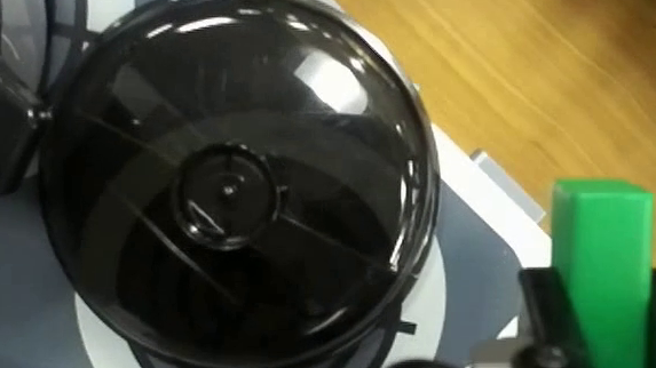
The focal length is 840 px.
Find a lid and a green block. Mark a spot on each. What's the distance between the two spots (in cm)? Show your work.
Lid: at (239, 182), depth ≈ 23.7 cm
Green block: at (601, 207), depth ≈ 16.8 cm
Gap across the image ≈ 9.0 cm
Depth gap = 23.7 - 16.8 = 6.9 cm
Distance = sqrt(gap across the image^2 + depth gap^2) = sqrt(9.0^2 + 6.9^2) = 11.3 cm
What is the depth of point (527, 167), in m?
0.788
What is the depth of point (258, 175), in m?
0.237
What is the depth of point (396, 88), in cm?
25.6
